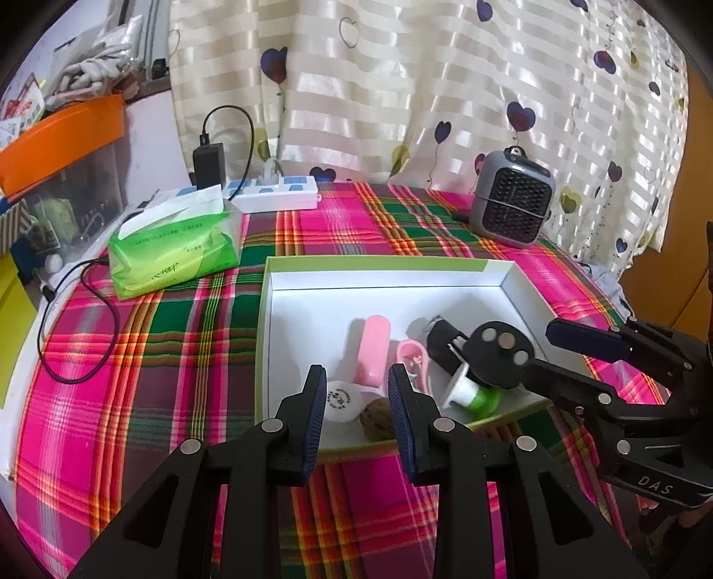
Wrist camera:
Along the camera's viewing axis, the white power strip at pixel x=278, y=196 is 332 millimeters out.
Along the camera's viewing axis, the walnut at pixel x=376, y=422 is 132 millimeters out.
Along the camera's viewing axis, the black charger at pixel x=208, y=163 is 291 millimeters out.
Along the camera's viewing axis, the pink clip at pixel x=412, y=356 is 179 millimeters out.
Along the camera's viewing axis, the black magnetic disc mount at pixel x=501, y=351 is 150 millimeters out.
Along the camera's viewing axis, the grey mini heater at pixel x=513, y=205 is 316 millimeters out.
In this image, the depth of the pink case at pixel x=374, y=351 is roughly 168 millimeters.
By my estimate, the black clip at pixel x=441, y=339 is 184 millimeters from the camera.
